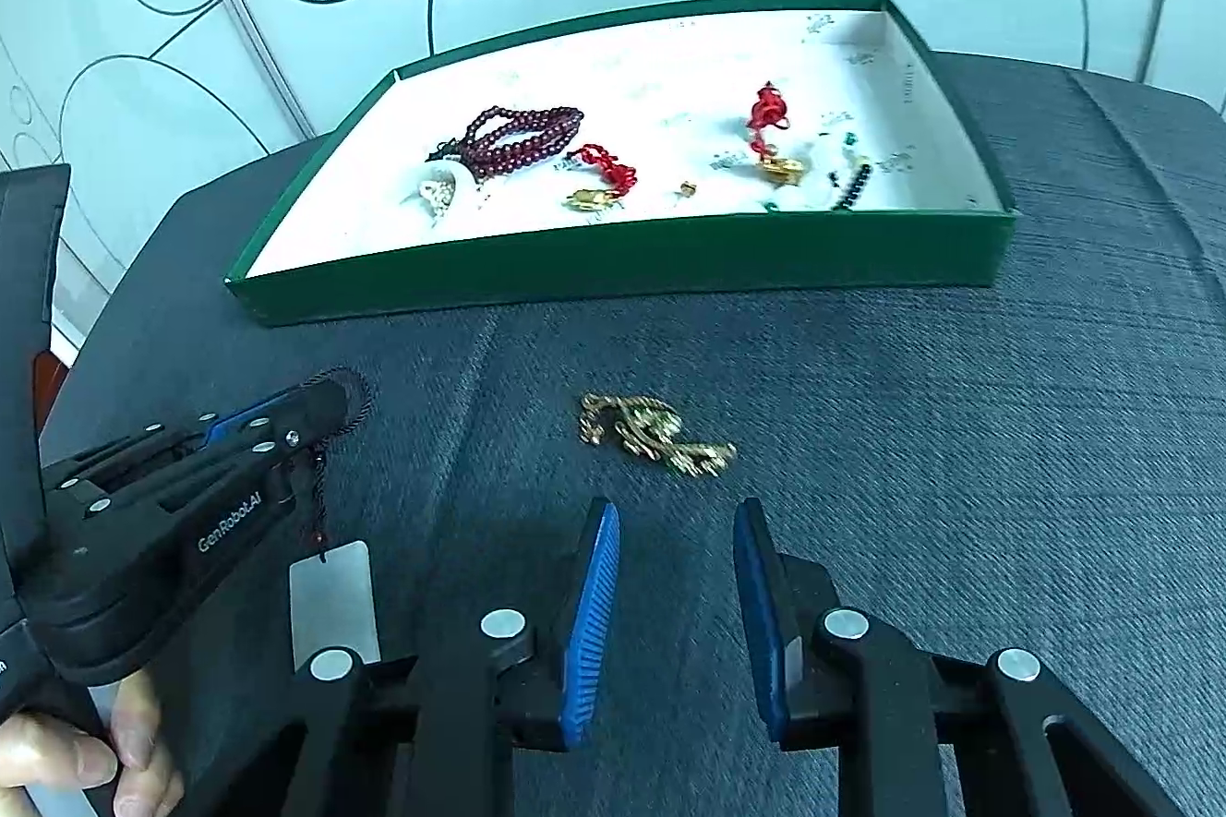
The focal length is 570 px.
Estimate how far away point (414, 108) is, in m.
0.334
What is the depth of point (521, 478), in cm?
16.8
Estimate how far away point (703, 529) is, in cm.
15.0
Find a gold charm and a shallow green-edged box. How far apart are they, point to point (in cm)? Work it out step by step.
Gold charm: pixel (648, 427), depth: about 16.2 cm
Shallow green-edged box: pixel (664, 82), depth: about 29.2 cm
Difference in the image plane: about 18.2 cm
Depth difference = 29.2 - 16.2 = 13.0 cm
Straight-line distance = sqrt(difference in the image plane^2 + depth difference^2) = sqrt(18.2^2 + 13.0^2) = 22.4 cm
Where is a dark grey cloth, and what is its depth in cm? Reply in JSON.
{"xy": [1135, 462], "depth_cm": 13.5}
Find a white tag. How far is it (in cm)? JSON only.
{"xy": [330, 594], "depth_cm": 15.2}
